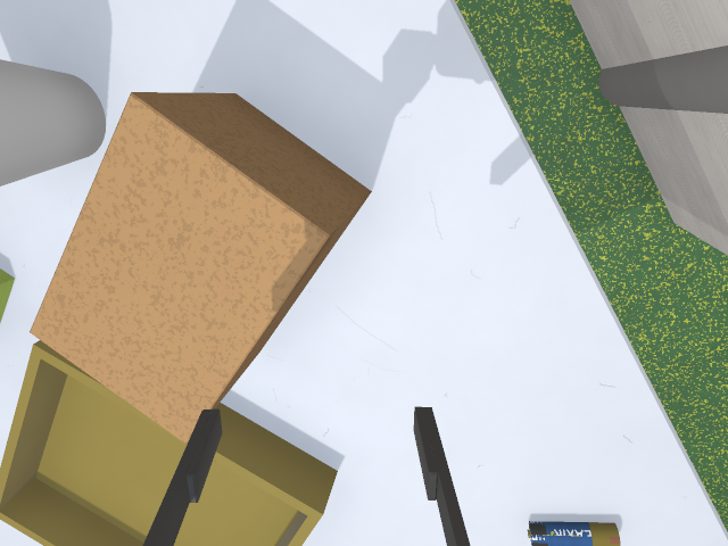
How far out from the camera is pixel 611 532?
12.03 inches

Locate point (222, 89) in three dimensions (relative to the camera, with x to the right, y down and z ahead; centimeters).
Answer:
(-7.8, -10.1, 27.2)

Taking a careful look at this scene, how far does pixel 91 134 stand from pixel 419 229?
0.193 metres

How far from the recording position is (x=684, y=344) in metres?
0.937

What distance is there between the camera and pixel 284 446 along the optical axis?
13.31 inches

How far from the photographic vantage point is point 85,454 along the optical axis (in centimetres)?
38.0

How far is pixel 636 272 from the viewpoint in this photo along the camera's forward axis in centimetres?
91.1

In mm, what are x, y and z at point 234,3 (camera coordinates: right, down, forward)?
(-67, -139, 257)

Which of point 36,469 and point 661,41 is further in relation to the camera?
point 661,41

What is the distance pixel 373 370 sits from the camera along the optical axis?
312 millimetres

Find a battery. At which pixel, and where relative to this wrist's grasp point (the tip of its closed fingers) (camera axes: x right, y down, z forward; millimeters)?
(573, 534), offset (142, 109, 144)

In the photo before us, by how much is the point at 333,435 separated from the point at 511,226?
17.7 centimetres

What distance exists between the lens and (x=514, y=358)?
0.293m

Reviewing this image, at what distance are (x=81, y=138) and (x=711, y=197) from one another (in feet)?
2.290

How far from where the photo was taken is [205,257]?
20.0 centimetres

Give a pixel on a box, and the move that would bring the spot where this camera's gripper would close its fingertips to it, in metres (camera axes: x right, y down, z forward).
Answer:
[191, 250], offset (-0.054, -0.057, 0.034)

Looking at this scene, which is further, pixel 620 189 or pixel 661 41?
pixel 620 189

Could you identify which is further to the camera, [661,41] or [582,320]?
[661,41]

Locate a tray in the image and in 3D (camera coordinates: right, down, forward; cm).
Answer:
[129, 466], at (-17.9, 14.8, 37.6)

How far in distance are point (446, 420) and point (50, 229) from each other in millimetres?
284
